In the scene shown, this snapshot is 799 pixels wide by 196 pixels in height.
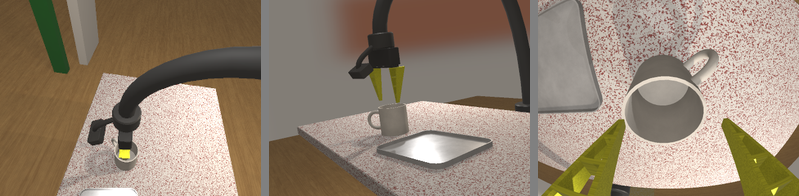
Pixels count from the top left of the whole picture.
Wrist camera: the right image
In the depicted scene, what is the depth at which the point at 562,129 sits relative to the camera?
23.0 cm

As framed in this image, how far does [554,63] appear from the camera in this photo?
15.5cm

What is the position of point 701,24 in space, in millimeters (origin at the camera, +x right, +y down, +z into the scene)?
(43, -93, 151)

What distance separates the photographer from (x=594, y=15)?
133 mm

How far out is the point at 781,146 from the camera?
325 mm

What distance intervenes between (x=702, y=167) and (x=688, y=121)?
238 mm

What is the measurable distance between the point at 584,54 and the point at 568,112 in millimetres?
114

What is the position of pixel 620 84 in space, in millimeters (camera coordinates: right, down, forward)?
(-69, -20, 187)

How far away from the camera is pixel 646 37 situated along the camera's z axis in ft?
0.513

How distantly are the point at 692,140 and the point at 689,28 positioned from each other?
0.201 metres

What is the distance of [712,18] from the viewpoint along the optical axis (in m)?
0.147

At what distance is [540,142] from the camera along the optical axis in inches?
10.25

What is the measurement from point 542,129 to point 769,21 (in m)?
0.527

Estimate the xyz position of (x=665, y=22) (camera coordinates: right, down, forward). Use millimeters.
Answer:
(-3, -93, 148)

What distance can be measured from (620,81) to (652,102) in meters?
0.056

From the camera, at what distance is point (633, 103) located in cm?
15.6

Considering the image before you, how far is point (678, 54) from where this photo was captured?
170 millimetres
